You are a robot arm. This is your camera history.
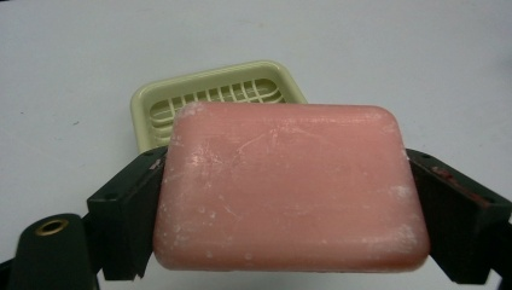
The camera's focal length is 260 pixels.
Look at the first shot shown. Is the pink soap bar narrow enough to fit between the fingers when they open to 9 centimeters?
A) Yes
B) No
A
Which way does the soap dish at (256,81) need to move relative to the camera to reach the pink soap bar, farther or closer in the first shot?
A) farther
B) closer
B
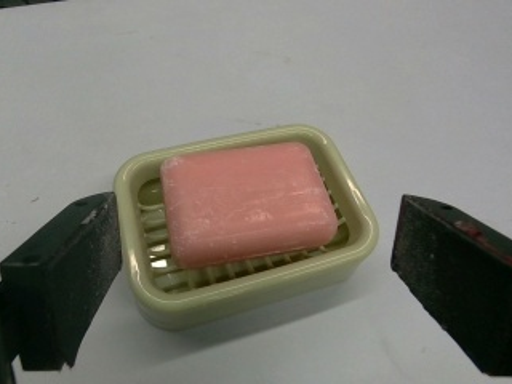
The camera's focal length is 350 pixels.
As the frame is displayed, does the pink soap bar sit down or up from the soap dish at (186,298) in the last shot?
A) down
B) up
B
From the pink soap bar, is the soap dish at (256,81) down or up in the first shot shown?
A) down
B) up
B
